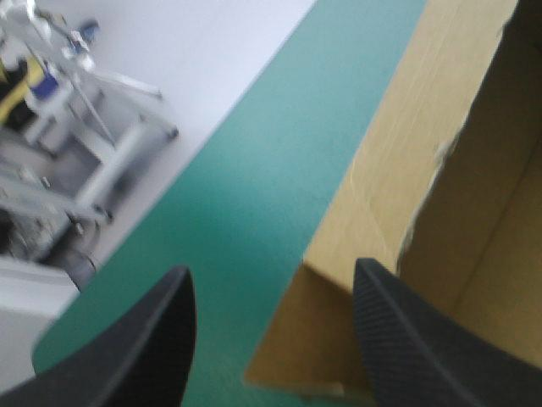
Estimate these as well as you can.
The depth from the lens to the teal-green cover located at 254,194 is 0.57 m.
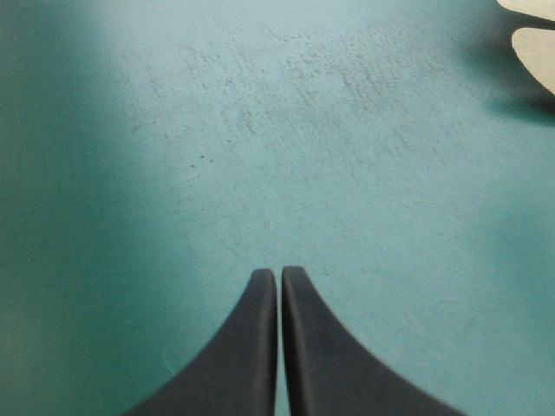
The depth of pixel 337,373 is 0.07 m.
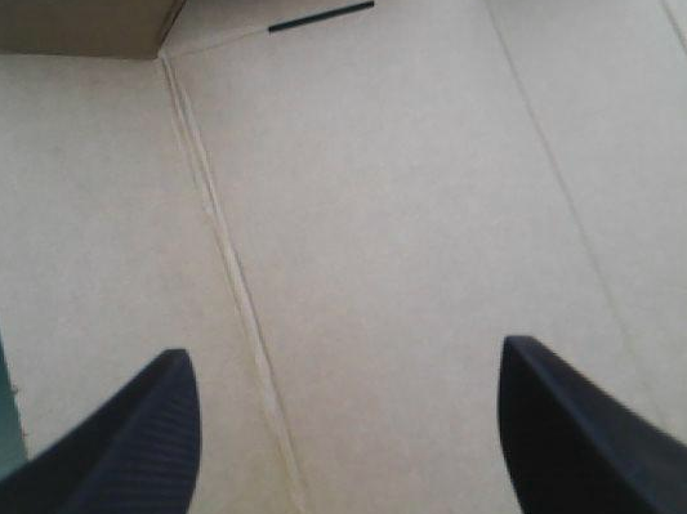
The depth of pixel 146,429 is 0.09 m.
